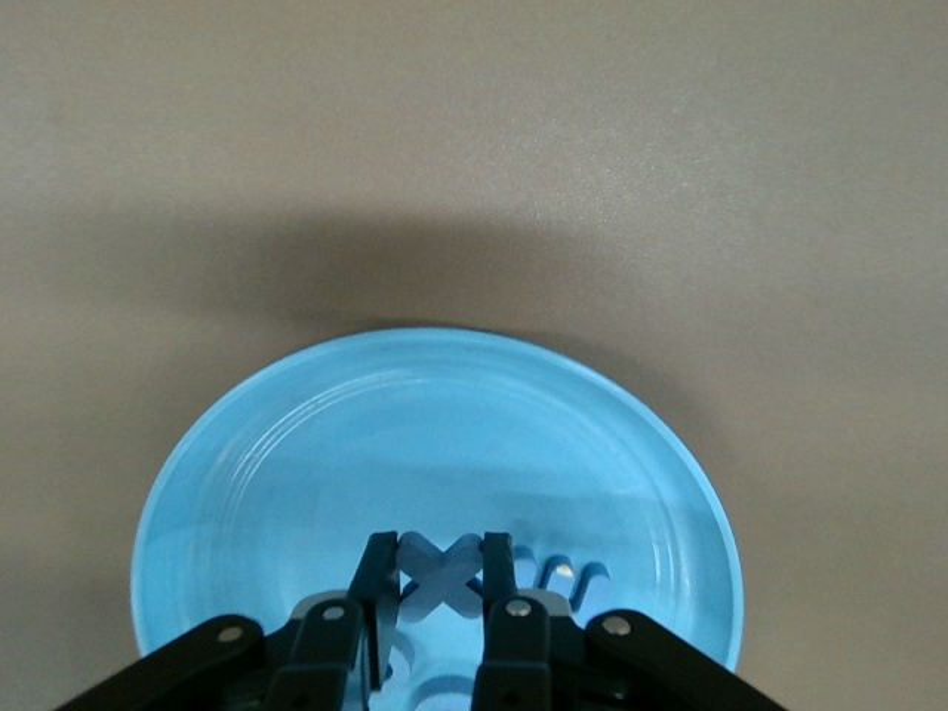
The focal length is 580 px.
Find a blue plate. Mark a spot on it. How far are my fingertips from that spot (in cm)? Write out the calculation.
Where the fingertips would meet: pixel (439, 566), depth ≈ 16.4 cm
Blue plate: pixel (442, 433), depth ≈ 19.0 cm
Forward = object depth − fingertip depth = 19.0 − 16.4 = 2.6 cm
Right of the fingertips ≈ -0.1 cm
Down from the fingertips ≈ -3.5 cm
Straight-line distance = √(forward² + right² + down²) = √(2.6² + (-0.1)² + (-3.5)²) = 4.4 cm
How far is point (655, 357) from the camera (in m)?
0.187
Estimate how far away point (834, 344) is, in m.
0.184
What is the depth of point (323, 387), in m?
0.179
